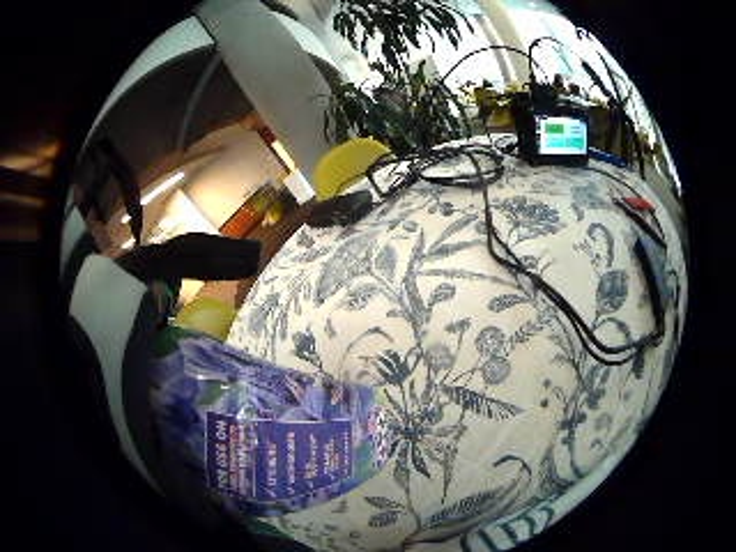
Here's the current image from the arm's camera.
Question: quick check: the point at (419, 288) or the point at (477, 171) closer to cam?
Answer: point at (419, 288)

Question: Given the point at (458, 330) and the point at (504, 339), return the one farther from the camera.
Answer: point at (458, 330)

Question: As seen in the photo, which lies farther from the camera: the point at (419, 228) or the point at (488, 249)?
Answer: point at (419, 228)

